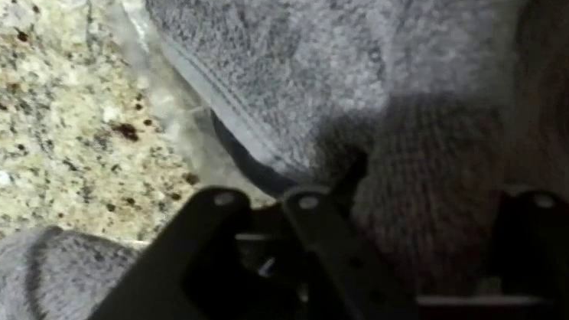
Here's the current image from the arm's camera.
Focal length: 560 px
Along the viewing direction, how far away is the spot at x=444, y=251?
The depth is 4.5 inches.

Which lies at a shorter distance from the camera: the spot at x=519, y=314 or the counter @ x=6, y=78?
That would be the spot at x=519, y=314.

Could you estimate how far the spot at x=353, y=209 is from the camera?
4.9 inches or so.

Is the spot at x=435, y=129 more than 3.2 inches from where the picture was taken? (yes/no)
Yes

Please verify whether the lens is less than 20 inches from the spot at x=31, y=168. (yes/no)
Yes

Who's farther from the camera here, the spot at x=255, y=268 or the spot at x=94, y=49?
The spot at x=94, y=49 lies farther out.

